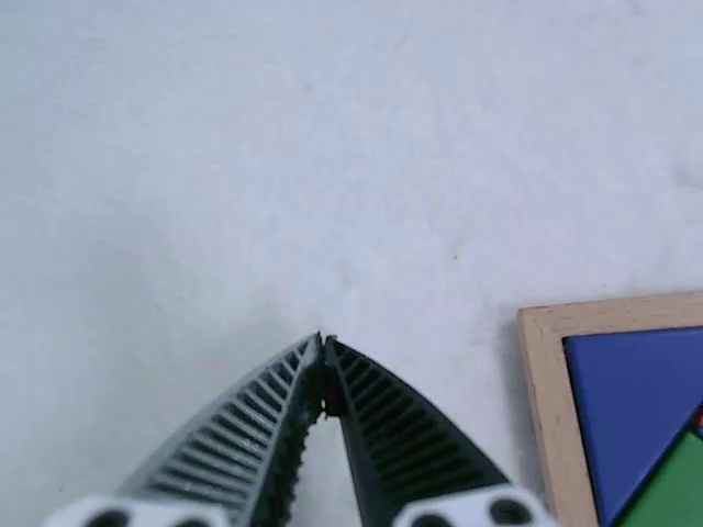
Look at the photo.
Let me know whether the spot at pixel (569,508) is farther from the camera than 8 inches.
no
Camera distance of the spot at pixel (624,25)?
The photo places the spot at pixel (624,25) at a depth of 6.8 inches.
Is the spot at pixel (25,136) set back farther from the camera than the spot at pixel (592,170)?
yes
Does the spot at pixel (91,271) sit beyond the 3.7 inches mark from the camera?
yes
